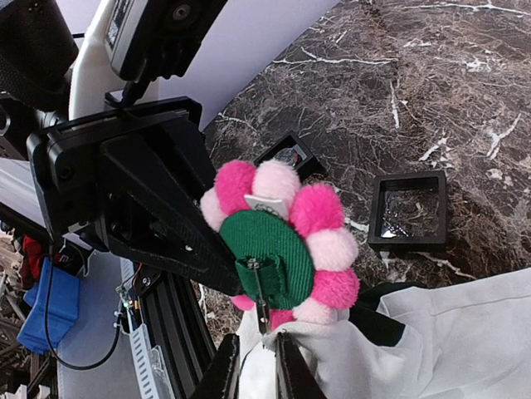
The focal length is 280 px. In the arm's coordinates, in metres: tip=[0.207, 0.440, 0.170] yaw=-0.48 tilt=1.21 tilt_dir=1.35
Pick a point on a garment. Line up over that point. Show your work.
Garment: pixel (463, 347)
Where the gripper would land: (366, 363)
Gap right in the picture: about 0.078 m
Gap up in the picture: about -0.008 m, after correcting for the viewing angle (in raw pixels, the point is above the landing spot)
Picture right, in the arm's axes = (cos(yaw), sin(yaw)) = (cos(-0.48), sin(-0.48)) = (0.887, -0.462)
Picture up, in the arm's axes = (-sin(yaw), cos(yaw)) = (0.462, 0.887)
Move = gap right * picture right + gap up * picture up = 0.078 * (0.887, -0.462) + (-0.008) * (0.462, 0.887) = (0.065, -0.043) m
Target = tip + move = (0.207, 0.440) + (0.065, -0.043) = (0.272, 0.397) m
Length of the move = sqrt(0.065^2 + (-0.043)^2) = 0.078 m
Already lined up (within 0.02 m)? 0.078 >= 0.02, so no
